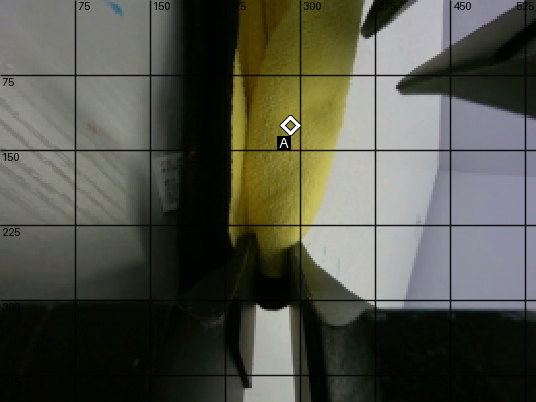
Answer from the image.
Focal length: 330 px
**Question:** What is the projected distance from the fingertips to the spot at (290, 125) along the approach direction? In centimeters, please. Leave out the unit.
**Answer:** 2.1

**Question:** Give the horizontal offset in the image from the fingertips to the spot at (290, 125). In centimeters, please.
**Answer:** right 0.7

